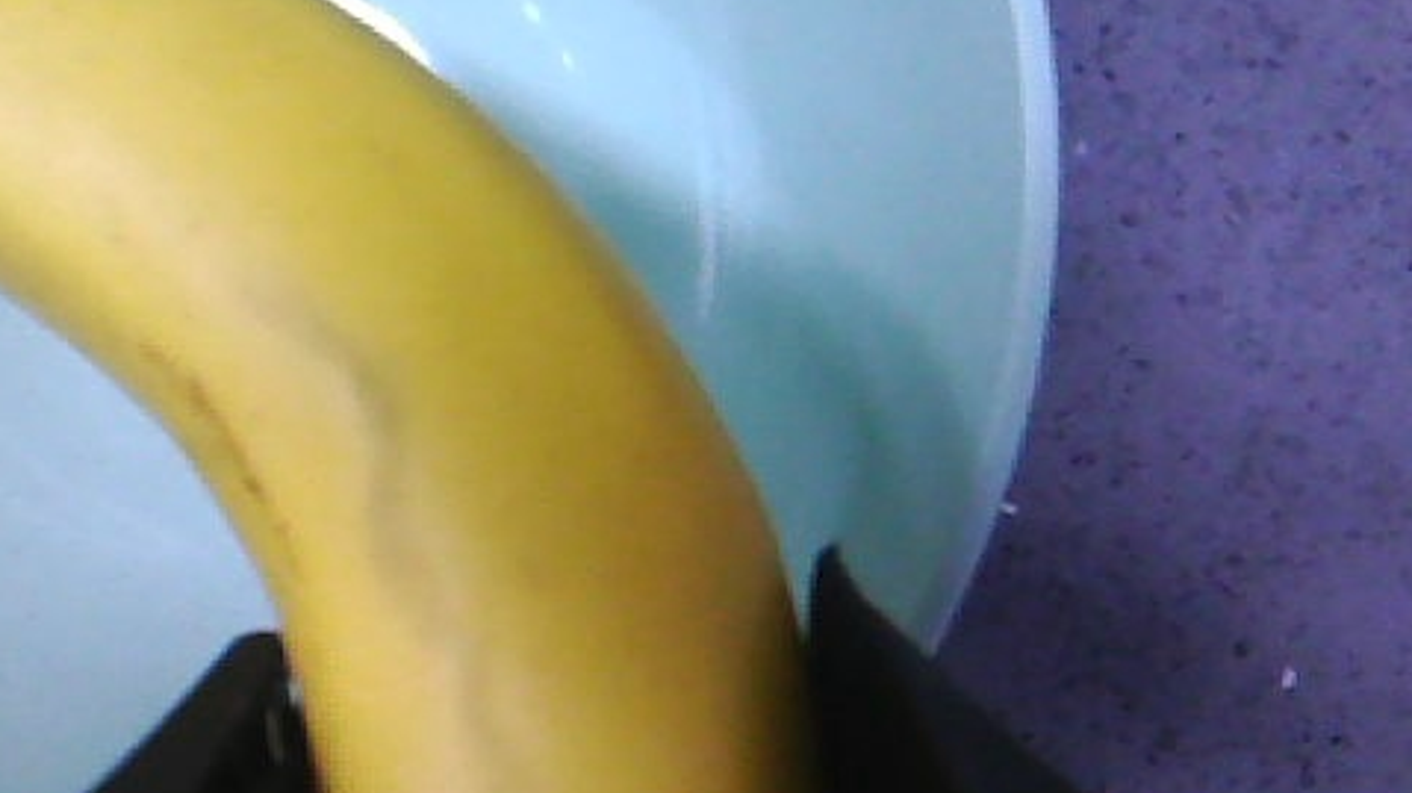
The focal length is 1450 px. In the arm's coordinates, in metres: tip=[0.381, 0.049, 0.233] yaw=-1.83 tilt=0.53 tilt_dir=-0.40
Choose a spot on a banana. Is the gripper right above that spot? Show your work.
Banana: pixel (484, 484)
Where the gripper would land: (567, 730)
Error right in the image ≈ -0.007 m
Error up in the image ≈ 0.019 m
Image right, in the arm's axes = (cos(yaw), sin(yaw)) = (cos(-1.83), sin(-1.83)) = (-0.256, -0.967)
Image up, in the arm's axes = (-sin(yaw), cos(yaw)) = (0.967, -0.256)
Move = error right × image right + error up × image up = -0.007 × (-0.256, -0.967) + 0.019 × (0.967, -0.256) = (0.020, 0.002) m
Goal = tip + move = (0.381, 0.049) + (0.020, 0.002) = (0.401, 0.051) m
Distance to move = √(0.020² + 0.002²) = 0.02010 m
Lined up (within 0.02 m)? 0.02010 ≥ 0.02, so no
